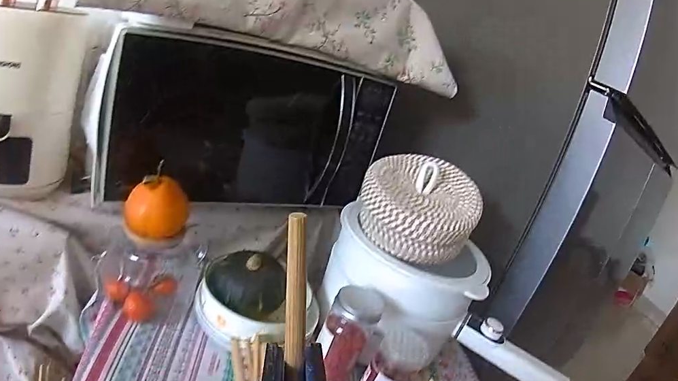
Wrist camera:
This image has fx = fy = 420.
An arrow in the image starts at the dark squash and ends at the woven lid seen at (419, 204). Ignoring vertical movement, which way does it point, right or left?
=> right
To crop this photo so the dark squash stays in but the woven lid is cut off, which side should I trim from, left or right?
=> right
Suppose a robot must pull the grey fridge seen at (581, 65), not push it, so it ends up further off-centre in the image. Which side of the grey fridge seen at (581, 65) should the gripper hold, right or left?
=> right
